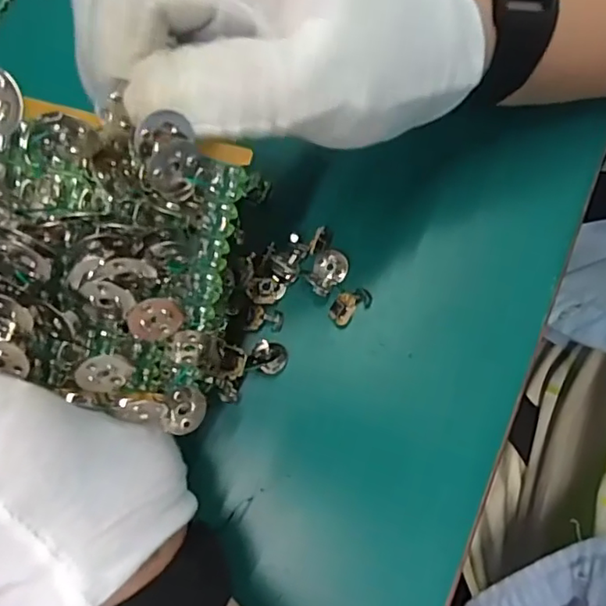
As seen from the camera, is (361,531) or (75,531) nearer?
(75,531)

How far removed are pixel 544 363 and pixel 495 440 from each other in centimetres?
18.4

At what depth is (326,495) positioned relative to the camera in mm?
476

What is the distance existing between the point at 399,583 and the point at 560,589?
0.232m

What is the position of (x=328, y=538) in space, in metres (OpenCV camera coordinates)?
(0.020, 0.186, 0.455)

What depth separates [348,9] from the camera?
0.160 metres

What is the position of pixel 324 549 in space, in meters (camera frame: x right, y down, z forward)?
(0.017, 0.192, 0.449)

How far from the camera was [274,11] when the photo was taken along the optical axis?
15.5 cm

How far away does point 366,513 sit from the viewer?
1.552 ft

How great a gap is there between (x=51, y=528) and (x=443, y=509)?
39.9 cm

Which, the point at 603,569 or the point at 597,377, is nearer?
the point at 603,569

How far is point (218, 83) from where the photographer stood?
5.69 inches

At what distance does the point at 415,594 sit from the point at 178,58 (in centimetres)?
41.9

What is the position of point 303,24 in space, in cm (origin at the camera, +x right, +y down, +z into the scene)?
(0.0, -7.4, 15.7)

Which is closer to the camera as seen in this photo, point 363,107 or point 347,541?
point 363,107

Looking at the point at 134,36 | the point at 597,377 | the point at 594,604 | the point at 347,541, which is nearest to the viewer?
the point at 134,36

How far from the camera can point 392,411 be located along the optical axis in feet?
1.687

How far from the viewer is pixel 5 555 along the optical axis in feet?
0.463

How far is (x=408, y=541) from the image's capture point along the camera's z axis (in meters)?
0.462

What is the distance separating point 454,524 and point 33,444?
1.340 ft

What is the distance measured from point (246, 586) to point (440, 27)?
0.199 meters

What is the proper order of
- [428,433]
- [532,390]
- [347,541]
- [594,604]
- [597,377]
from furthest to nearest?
[428,433]
[347,541]
[532,390]
[597,377]
[594,604]

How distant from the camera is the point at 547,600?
0.240 m
